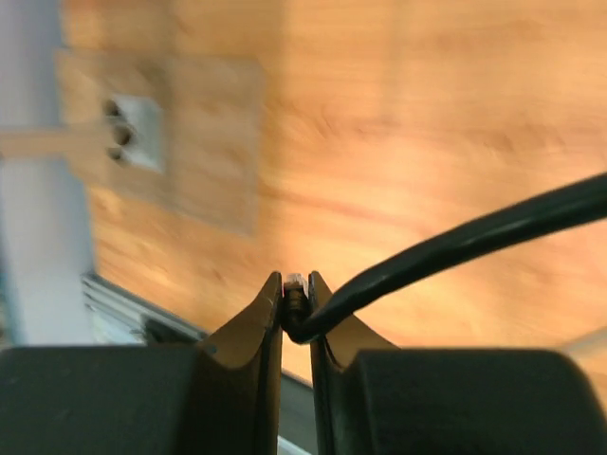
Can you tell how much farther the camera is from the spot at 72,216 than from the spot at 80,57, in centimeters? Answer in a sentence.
The spot at 72,216 is farther by 15.1 centimetres.
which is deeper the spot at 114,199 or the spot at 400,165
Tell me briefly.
The spot at 114,199.
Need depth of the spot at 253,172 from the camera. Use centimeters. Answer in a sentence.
That's 47.3 centimetres.
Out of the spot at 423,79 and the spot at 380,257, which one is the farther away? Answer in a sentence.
I'd go with the spot at 380,257.
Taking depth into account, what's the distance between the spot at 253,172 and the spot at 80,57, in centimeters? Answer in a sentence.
I get 38.6 centimetres.
